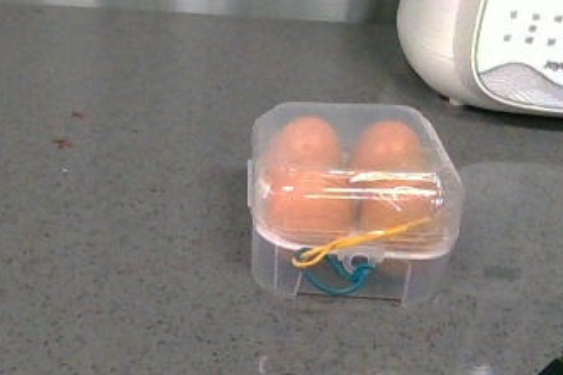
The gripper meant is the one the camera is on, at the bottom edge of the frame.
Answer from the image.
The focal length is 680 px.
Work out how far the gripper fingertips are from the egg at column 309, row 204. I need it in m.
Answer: 0.22
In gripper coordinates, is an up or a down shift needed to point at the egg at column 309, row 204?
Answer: down
